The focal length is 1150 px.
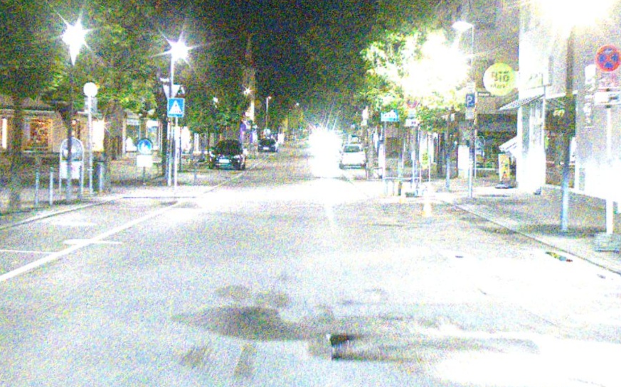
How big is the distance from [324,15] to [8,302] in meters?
43.0

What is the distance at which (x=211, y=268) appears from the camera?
50.3ft

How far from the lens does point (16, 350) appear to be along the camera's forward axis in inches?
355

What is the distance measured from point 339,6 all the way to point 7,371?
157ft

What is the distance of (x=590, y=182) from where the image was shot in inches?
1184

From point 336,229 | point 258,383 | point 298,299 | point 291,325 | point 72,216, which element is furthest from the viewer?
point 72,216

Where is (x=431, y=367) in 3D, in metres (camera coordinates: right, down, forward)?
(0.87, 1.19, 8.27)

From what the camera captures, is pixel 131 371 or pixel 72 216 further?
pixel 72 216

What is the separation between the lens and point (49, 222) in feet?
77.3

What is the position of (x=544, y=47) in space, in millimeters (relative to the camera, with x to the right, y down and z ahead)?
(7465, -4454, 36289)

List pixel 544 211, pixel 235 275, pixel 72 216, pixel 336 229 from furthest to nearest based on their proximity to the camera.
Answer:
pixel 544 211
pixel 72 216
pixel 336 229
pixel 235 275

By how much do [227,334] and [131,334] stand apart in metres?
0.81

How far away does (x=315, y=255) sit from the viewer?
17024mm

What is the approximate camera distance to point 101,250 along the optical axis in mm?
17717

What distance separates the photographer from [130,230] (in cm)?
2180

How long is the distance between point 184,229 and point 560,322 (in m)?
12.6

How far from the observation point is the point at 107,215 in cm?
2625

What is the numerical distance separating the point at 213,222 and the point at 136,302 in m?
12.6

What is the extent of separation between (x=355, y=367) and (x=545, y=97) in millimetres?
28845

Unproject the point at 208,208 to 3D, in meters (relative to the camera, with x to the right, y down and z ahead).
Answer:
(-2.67, 0.37, 30.02)

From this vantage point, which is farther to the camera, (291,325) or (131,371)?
(291,325)

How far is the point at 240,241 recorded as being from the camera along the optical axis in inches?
772
